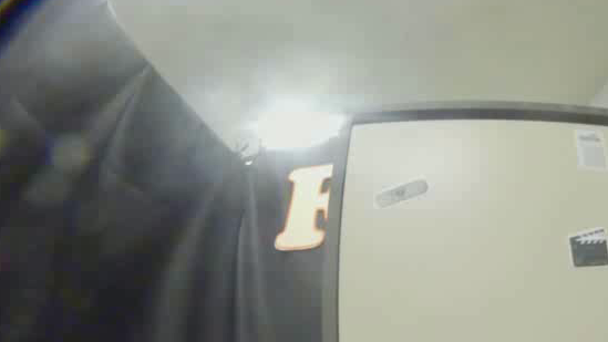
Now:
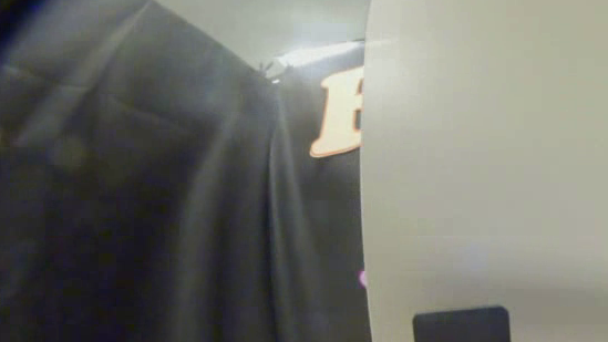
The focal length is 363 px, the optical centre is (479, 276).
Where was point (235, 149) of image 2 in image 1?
[211, 226]
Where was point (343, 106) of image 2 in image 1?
[307, 204]
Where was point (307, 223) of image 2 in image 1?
[267, 304]
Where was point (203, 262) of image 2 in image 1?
[179, 329]
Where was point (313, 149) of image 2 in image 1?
[278, 242]
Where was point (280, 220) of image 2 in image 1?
[245, 299]
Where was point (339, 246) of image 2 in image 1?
[294, 327]
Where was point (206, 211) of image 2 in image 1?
[184, 284]
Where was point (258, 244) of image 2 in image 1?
[225, 317]
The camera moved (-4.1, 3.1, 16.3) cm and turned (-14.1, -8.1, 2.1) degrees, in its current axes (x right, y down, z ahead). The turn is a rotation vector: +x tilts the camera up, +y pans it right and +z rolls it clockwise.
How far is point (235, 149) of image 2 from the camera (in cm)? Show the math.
Same point in image 1: (211, 226)
Lens distortion: too large to triangulate
Depth by eye ≈ 73.6 cm
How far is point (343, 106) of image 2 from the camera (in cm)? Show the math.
Same point in image 1: (307, 204)
Lens distortion: too large to triangulate
Depth by eye ≈ 92.1 cm
